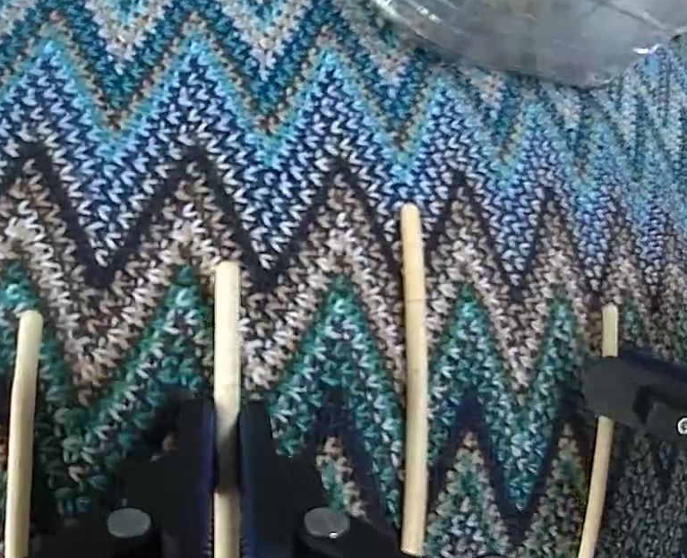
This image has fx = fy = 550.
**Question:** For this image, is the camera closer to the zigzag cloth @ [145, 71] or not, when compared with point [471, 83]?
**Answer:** yes

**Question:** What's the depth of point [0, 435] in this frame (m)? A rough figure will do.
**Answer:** Close to 0.10 metres.

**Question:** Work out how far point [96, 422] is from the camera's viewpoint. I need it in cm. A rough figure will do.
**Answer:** 11 centimetres, roughly.

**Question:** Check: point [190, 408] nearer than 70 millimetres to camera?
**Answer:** no

